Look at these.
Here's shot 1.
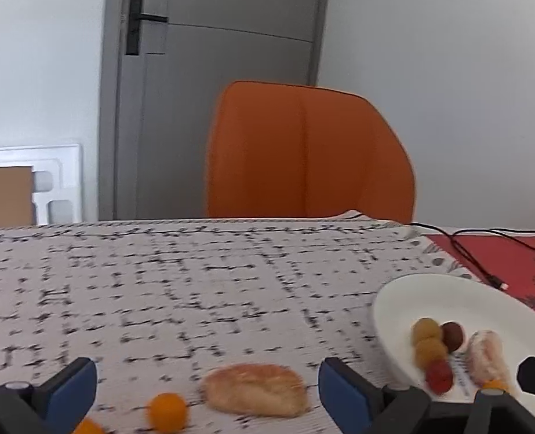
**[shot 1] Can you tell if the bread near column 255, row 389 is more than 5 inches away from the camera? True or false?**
true

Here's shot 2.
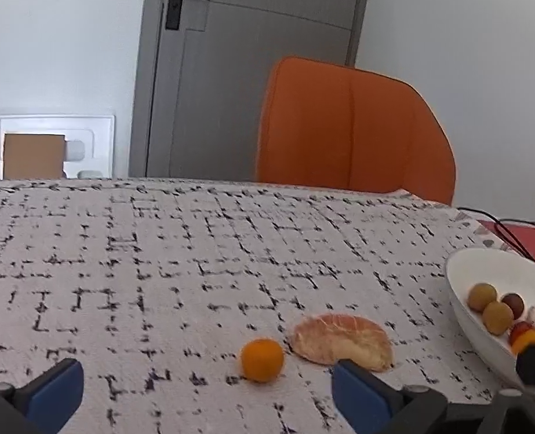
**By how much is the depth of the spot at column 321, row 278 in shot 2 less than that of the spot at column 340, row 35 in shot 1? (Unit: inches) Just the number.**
49.8

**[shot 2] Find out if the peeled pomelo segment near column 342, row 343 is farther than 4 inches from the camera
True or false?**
true

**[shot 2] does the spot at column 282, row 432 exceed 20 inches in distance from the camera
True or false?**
false

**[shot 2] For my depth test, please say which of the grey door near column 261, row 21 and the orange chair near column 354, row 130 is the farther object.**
grey door

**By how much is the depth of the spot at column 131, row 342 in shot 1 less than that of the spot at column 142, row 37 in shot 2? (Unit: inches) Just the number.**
45.6

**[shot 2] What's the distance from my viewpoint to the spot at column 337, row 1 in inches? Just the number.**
63.9

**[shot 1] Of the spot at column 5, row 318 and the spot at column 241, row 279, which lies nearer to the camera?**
spot at column 5, row 318

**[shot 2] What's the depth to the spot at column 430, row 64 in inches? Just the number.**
51.7

